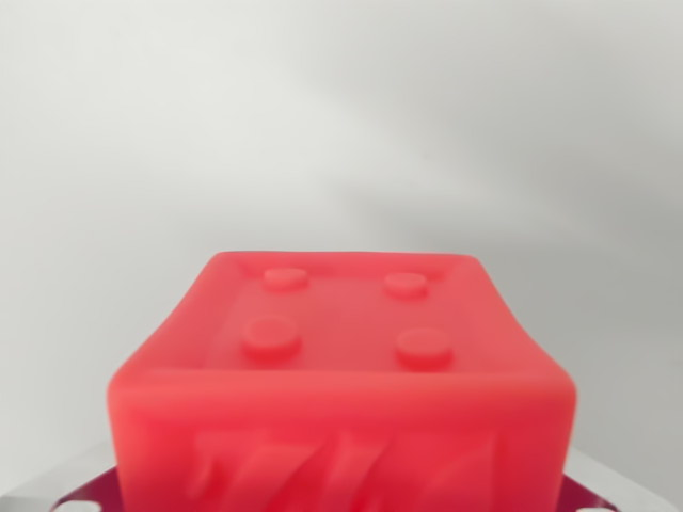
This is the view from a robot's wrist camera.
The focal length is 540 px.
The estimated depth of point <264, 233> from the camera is 199 mm.
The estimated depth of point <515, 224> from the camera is 198 mm.
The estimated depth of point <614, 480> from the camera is 83 mm.
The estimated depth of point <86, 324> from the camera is 208 mm.
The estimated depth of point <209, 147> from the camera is 190 mm.
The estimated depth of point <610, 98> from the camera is 185 mm.
